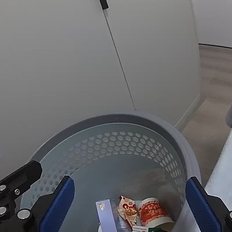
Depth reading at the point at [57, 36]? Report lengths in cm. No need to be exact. 34 cm
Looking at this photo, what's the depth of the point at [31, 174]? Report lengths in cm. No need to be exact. 14 cm
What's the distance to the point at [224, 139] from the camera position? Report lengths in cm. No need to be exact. 72 cm
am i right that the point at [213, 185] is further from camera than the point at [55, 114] no
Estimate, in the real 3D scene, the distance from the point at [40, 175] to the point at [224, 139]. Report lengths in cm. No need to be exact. 81 cm
